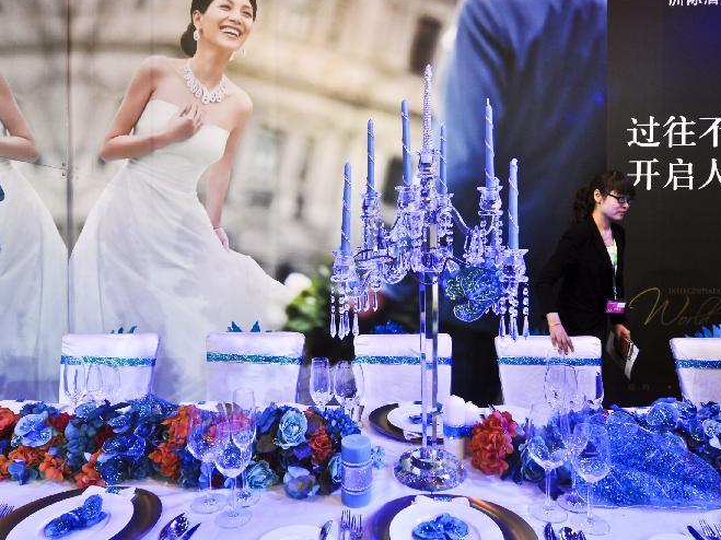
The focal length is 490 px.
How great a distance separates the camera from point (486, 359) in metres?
3.01

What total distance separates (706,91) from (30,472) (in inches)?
142

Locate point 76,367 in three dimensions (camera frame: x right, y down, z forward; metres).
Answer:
(-0.83, 0.28, 1.43)

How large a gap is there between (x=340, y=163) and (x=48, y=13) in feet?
6.87

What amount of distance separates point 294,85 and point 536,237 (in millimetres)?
1785

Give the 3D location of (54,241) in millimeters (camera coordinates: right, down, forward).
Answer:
(-1936, -185, 3109)

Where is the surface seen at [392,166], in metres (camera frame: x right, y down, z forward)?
(0.20, -0.65, 3.02)

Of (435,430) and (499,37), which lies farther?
(499,37)

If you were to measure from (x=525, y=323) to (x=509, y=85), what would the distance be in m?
2.02

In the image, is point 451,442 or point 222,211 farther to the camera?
point 222,211

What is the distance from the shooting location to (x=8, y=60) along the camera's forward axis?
306 cm

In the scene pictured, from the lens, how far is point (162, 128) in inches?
122

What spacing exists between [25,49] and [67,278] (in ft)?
4.78

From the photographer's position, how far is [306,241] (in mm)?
3069

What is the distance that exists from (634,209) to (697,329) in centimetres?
81

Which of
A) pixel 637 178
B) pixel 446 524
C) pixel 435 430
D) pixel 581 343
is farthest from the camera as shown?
pixel 637 178

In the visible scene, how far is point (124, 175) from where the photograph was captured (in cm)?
313

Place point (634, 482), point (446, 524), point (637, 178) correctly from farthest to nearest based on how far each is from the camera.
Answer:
point (637, 178)
point (634, 482)
point (446, 524)

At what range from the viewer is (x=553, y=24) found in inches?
115

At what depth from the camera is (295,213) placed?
3080mm

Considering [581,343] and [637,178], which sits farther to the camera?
[637,178]

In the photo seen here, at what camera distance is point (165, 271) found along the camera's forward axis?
3.15 meters

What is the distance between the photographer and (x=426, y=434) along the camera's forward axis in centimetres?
119
